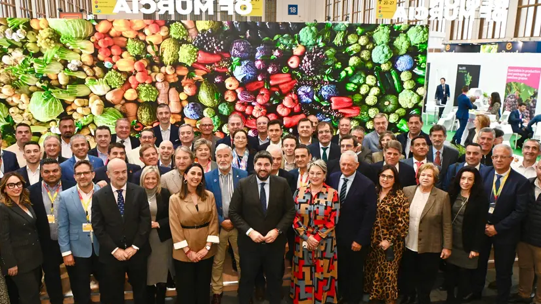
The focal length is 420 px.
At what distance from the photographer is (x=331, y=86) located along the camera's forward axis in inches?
260

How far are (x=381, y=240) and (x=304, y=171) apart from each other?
0.97m

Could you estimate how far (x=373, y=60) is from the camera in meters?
6.58

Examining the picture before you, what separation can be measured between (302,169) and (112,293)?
6.80 feet

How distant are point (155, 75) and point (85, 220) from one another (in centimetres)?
312

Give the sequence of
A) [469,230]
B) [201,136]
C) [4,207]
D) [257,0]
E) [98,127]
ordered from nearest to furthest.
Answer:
[4,207], [469,230], [98,127], [201,136], [257,0]

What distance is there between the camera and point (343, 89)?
6.63 metres

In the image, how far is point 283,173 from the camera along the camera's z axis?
4151 mm

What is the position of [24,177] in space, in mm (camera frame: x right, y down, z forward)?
(-2349, 241, 3928)

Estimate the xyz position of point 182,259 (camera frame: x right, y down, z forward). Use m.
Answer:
(-0.74, 0.90, 3.49)

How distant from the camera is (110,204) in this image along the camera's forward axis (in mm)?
3333

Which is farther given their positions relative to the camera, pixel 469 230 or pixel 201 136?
pixel 201 136

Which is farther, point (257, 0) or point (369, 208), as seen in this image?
point (257, 0)

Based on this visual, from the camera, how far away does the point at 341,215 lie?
149 inches

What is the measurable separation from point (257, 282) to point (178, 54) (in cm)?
350

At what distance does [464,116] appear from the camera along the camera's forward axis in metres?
12.2

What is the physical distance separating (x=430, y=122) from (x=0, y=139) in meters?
14.8

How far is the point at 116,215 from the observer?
3.34 metres

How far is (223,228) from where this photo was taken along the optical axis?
3897mm

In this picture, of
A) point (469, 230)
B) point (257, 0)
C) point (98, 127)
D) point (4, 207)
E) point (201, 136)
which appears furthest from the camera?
point (257, 0)

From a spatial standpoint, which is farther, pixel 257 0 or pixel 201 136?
pixel 257 0

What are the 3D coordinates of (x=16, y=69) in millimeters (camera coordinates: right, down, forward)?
(-3481, -1131, 5666)

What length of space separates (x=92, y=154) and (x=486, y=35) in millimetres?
20810
